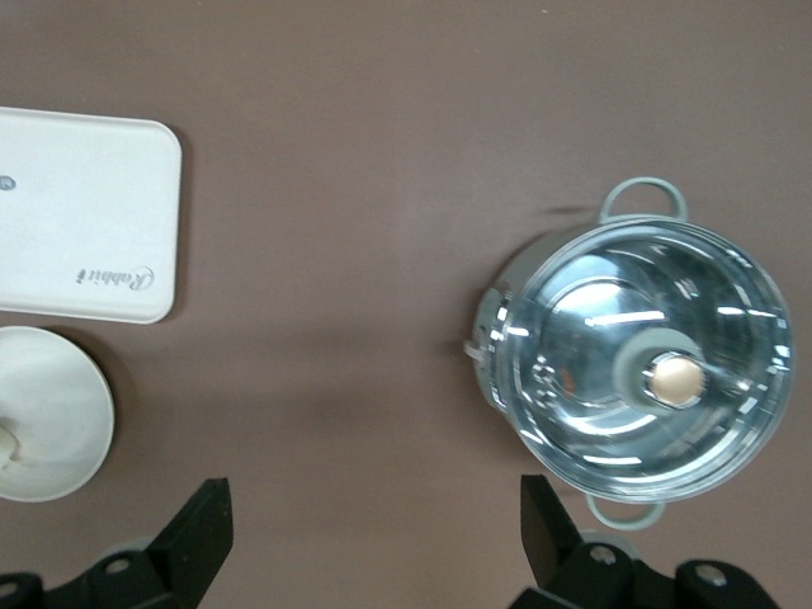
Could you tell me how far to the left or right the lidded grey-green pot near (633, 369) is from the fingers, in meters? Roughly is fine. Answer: Right: 0.18 meters.
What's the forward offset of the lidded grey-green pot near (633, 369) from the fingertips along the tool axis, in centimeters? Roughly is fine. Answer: 20 centimeters.
